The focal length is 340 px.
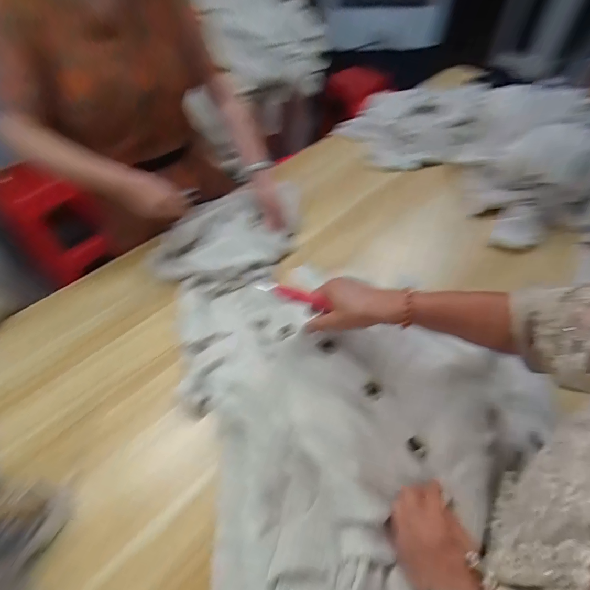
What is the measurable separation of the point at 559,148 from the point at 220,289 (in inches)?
37.31

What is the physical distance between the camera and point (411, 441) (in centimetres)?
44.6

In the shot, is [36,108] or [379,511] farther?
[36,108]

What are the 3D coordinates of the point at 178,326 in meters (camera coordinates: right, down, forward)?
(-0.250, 0.068, 0.736)

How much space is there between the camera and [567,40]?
1.805 meters

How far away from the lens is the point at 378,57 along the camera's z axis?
2407 mm

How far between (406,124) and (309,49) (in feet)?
1.801

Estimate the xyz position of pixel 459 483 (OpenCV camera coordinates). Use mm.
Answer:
(200, 229, 418)

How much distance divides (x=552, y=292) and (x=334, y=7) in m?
2.241

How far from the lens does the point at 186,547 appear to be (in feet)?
1.743

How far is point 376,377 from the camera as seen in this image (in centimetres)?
48.8

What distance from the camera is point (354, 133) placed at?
1212mm

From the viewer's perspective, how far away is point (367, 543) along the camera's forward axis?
14.71 inches

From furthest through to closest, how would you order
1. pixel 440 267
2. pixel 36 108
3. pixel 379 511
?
pixel 440 267 > pixel 36 108 > pixel 379 511

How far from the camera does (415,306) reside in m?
0.416

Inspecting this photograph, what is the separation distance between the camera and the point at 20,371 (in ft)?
2.267

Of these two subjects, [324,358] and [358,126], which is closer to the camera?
[324,358]

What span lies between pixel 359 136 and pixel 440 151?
29.4 centimetres

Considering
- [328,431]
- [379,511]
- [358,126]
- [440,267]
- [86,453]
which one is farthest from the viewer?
[358,126]

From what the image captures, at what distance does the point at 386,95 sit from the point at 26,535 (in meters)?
1.501

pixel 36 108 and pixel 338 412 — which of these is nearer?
pixel 338 412

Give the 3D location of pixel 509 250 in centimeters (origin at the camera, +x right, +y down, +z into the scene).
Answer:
(52.8, -10.9, 84.8)

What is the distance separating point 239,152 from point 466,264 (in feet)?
2.453
